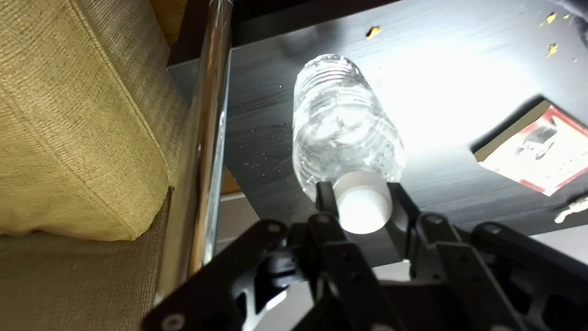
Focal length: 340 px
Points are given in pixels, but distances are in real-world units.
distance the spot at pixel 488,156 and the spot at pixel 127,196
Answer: Somewhere around 49.4 cm.
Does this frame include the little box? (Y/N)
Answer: Y
